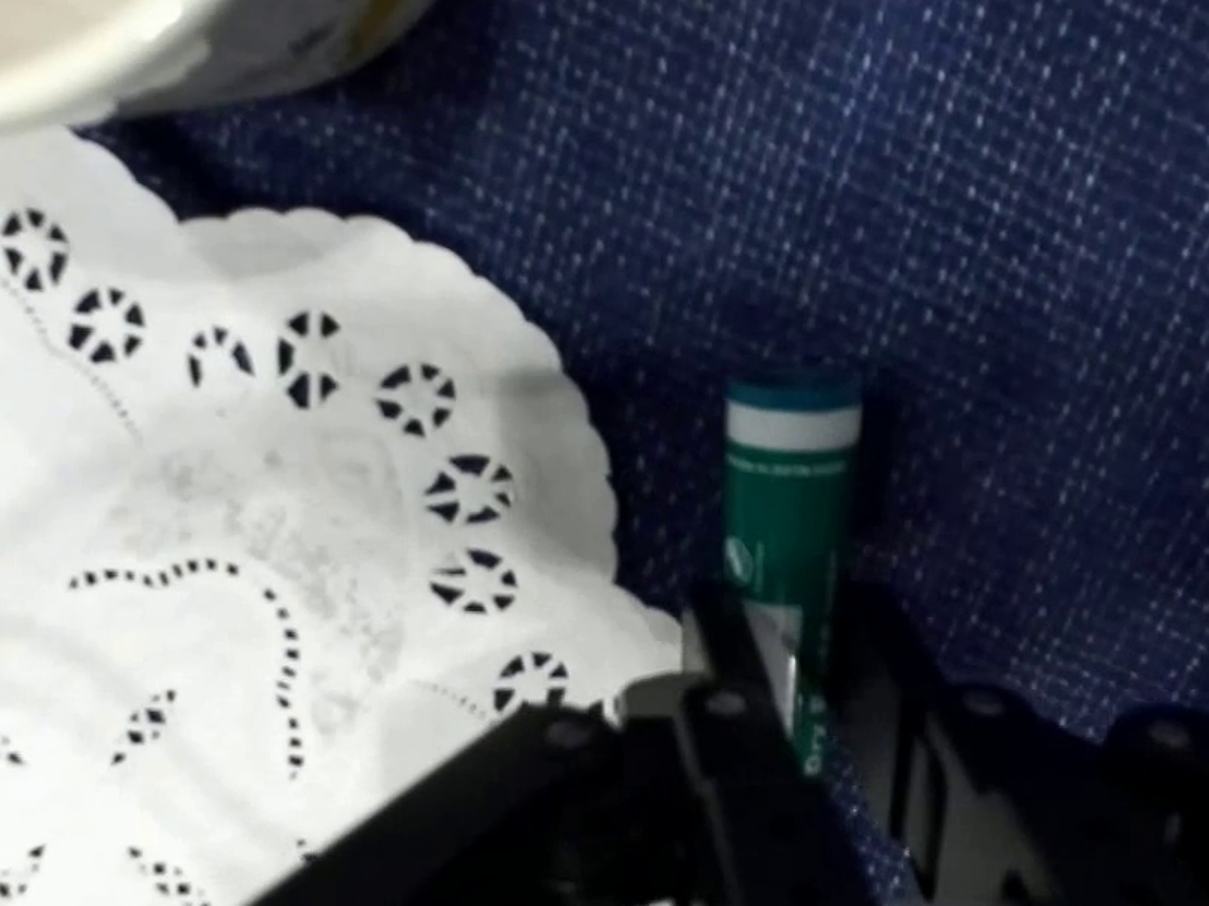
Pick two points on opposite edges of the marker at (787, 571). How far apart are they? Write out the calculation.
Actual size ≈ 1.6 cm
Endpoints: (725, 570), (838, 572)
Size in the image = √((838 - 725)² + (572 - 570)²) = 113 px
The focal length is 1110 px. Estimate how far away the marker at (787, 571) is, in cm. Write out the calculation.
Depth = focal length × actual size / size in the image = 1110 × 1.6 / 113 = 15.7 cm
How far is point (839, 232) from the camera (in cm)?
16.6
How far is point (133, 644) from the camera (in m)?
0.20
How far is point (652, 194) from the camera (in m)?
0.17
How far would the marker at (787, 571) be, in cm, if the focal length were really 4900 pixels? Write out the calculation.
Depth = focal length × actual size / size in the image = 4900 × 1.6 / 113 = 69.4 cm
